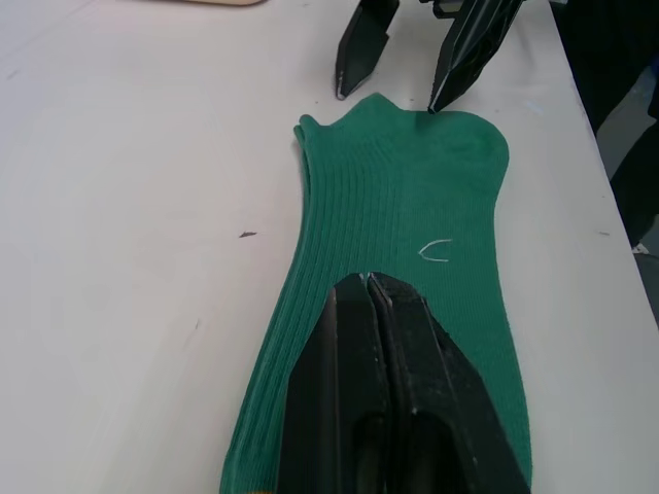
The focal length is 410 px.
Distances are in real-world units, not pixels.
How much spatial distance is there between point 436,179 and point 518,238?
1.73 inches

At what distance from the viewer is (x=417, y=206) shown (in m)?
0.17

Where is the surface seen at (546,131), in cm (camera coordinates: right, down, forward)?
(12.0, -6.3, 22.2)

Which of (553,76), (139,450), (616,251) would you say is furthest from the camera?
(553,76)

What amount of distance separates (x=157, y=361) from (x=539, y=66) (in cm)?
28.8

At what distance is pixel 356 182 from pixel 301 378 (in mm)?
125

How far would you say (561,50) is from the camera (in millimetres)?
286

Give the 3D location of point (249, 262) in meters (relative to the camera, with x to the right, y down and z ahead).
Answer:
(-0.031, 0.007, 0.160)

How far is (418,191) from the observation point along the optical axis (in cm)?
18.0

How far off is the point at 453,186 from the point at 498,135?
0.05 m

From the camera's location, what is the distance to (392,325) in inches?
2.66

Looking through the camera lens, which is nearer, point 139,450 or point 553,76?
point 139,450

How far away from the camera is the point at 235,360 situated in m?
0.13

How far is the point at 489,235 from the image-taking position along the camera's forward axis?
16.8 centimetres

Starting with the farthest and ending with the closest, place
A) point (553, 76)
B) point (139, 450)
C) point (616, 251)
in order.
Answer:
point (553, 76), point (616, 251), point (139, 450)

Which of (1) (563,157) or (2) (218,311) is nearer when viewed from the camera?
(2) (218,311)

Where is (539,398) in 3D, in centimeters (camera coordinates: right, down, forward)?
(6.7, 4.9, 12.8)

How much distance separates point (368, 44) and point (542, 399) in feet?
0.67

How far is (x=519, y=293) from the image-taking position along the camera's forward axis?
15.2 cm

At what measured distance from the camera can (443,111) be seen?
8.65 inches

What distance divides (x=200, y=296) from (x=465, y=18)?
169 mm

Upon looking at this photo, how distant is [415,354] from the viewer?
0.207 feet

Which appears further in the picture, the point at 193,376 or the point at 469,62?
the point at 469,62
